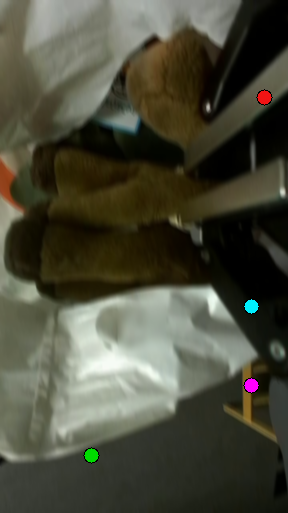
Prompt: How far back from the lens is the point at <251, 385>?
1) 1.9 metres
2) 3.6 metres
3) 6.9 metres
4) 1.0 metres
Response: 1) 1.9 metres

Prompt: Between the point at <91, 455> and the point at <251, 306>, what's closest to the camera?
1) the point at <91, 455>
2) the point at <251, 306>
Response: 2) the point at <251, 306>

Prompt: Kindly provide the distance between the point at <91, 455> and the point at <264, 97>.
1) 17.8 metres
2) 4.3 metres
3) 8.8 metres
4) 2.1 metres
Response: 4) 2.1 metres

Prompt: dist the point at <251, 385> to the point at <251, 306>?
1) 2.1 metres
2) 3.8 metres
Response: 1) 2.1 metres

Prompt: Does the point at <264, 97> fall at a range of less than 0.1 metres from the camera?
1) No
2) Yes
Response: 2) Yes

